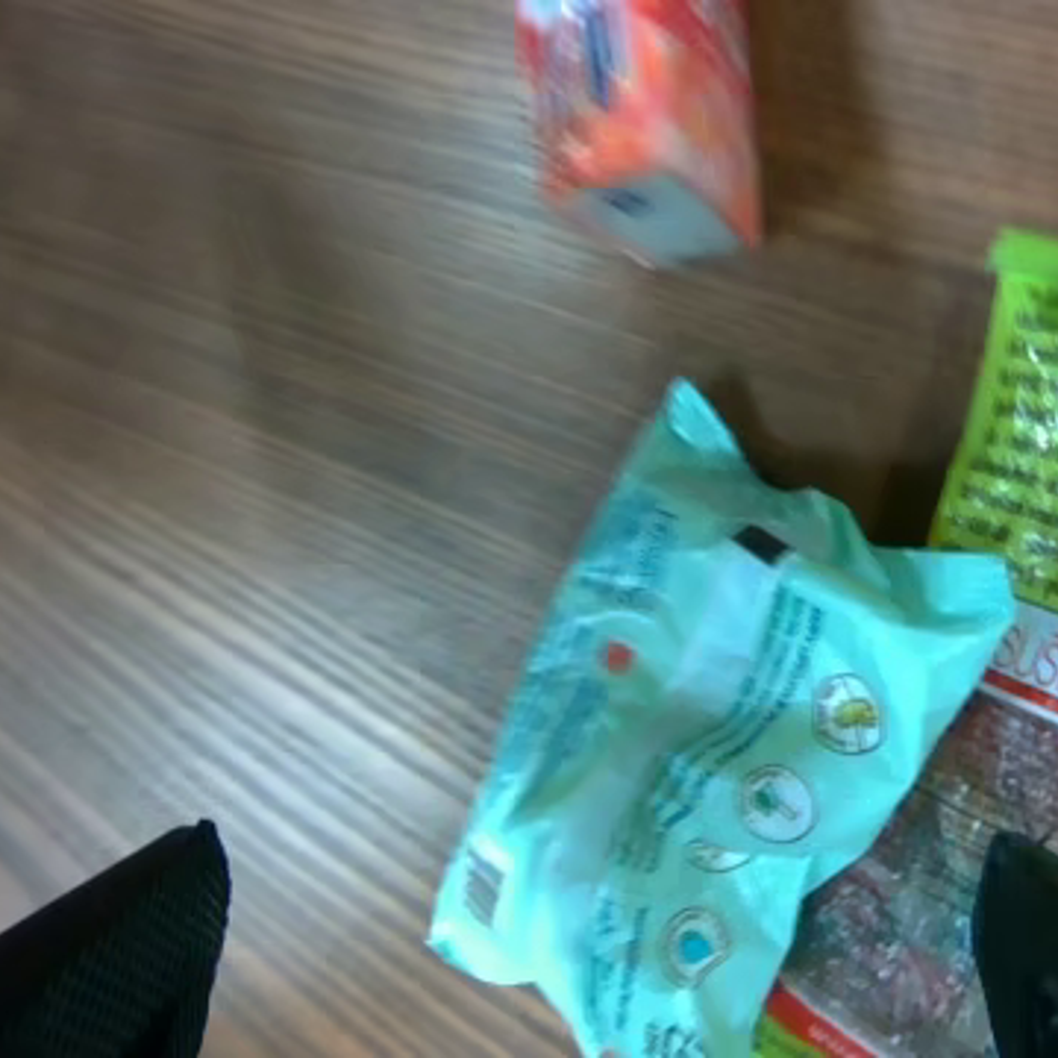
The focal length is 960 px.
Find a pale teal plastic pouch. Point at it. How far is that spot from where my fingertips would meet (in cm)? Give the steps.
Where the fingertips would meet: pixel (597, 876), depth ≈ 9.5 cm
Pale teal plastic pouch: pixel (762, 650), depth ≈ 15.5 cm
Ahead = object depth − fingertip depth = 15.5 − 9.5 = 6.0 cm
Right of the fingertips ≈ 2.7 cm
Down from the fingertips ≈ -1.5 cm
Straight-line distance = √(ahead² + right² + down²) = √(6.0² + 2.7² + (-1.5)²) = 6.7 cm
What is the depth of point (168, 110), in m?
0.248
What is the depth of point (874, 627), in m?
0.142
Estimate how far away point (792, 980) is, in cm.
16.6
